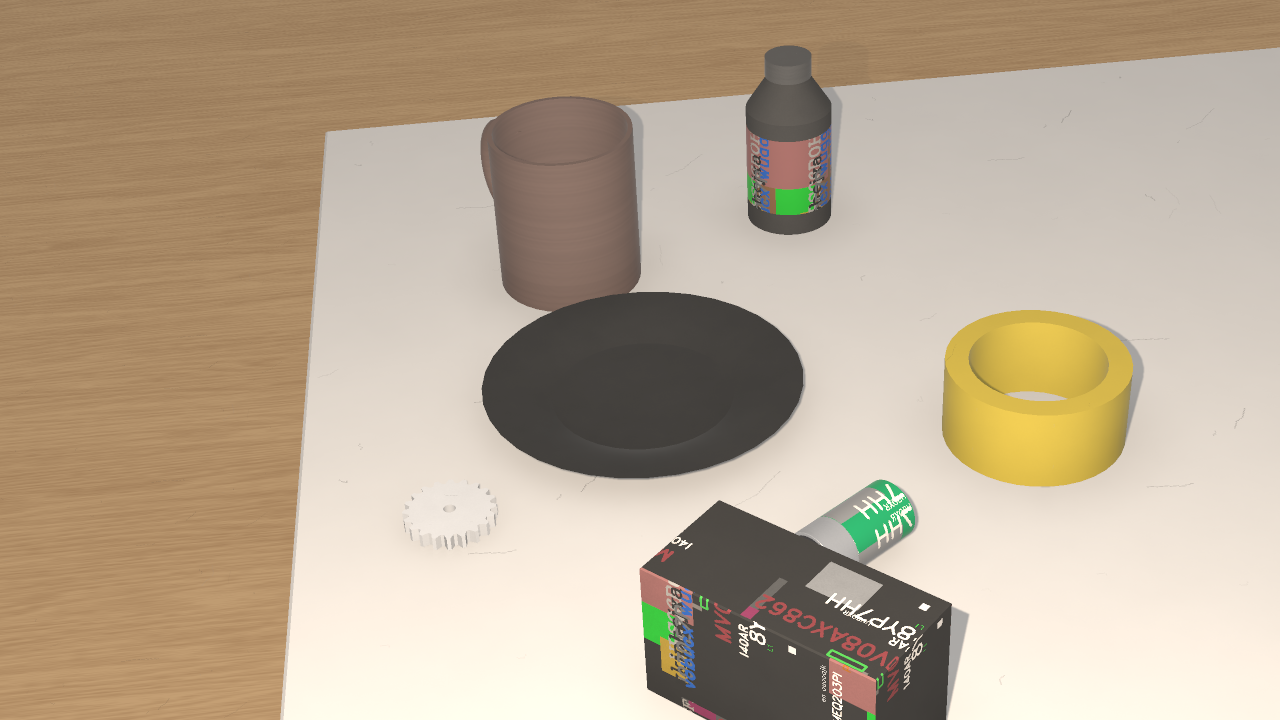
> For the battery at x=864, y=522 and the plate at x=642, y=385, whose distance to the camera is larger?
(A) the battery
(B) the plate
B
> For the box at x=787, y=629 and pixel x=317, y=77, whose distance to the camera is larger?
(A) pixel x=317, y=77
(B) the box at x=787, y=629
A
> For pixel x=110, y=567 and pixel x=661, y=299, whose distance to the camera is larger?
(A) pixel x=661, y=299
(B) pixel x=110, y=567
B
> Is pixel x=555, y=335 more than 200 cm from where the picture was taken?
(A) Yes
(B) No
B
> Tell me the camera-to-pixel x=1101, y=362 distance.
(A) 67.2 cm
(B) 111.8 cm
B
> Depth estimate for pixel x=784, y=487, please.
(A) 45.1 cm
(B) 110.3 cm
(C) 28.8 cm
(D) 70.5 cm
B
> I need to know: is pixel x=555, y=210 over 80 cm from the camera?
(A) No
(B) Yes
B
